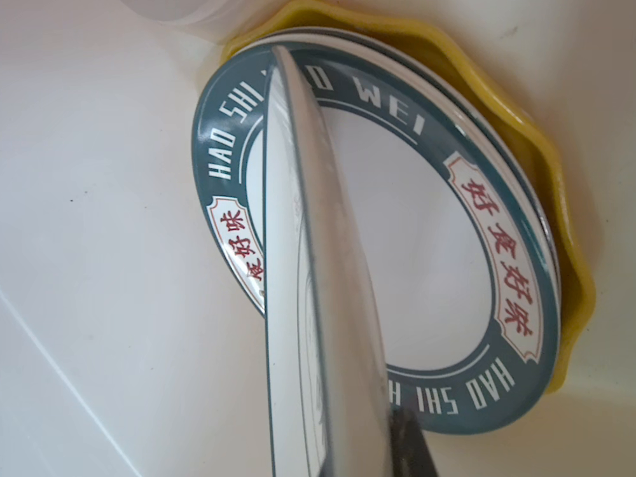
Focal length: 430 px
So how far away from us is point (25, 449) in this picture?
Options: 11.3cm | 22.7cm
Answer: 22.7cm
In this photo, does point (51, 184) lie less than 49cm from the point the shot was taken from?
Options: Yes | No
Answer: Yes
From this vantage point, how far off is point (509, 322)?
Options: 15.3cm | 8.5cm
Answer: 15.3cm
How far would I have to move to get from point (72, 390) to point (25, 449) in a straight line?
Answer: 2.6cm
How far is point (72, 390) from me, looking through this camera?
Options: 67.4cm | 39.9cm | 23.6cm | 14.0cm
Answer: 23.6cm
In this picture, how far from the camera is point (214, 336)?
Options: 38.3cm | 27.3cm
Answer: 27.3cm
